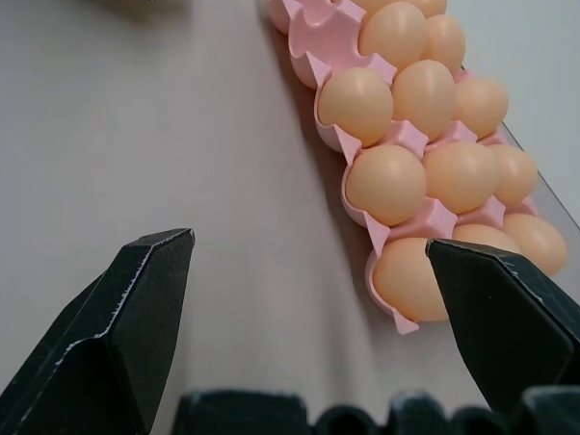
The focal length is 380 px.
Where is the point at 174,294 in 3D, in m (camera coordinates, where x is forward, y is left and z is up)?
(0.088, 0.027, -0.018)

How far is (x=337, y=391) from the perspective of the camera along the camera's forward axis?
17.2 cm

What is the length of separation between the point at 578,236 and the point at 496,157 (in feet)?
0.49

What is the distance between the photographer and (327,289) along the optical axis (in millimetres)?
192

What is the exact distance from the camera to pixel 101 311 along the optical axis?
0.196 ft

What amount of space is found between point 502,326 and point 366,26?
0.22m

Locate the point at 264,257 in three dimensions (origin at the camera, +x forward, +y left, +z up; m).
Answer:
(0.182, 0.012, -0.019)

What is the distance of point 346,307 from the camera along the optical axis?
7.58 inches

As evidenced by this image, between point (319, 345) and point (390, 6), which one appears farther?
point (390, 6)

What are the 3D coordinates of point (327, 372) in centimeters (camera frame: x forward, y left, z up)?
(17.3, -1.7, -7.1)

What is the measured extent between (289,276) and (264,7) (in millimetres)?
188

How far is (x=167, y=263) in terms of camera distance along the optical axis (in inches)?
3.21

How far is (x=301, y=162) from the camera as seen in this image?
21.9cm

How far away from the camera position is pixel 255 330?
0.17 metres

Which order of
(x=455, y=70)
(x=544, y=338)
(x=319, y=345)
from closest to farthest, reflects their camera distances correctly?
1. (x=544, y=338)
2. (x=319, y=345)
3. (x=455, y=70)

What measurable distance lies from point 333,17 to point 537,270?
0.21 m

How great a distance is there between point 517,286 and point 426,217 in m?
0.13

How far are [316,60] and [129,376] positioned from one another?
184 mm

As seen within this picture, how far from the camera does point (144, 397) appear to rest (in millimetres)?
66

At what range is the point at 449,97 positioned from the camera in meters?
0.22

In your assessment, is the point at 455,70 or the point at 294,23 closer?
the point at 294,23

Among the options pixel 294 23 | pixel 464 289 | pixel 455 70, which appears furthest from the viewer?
pixel 455 70

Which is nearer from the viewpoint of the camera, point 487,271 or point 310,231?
point 487,271
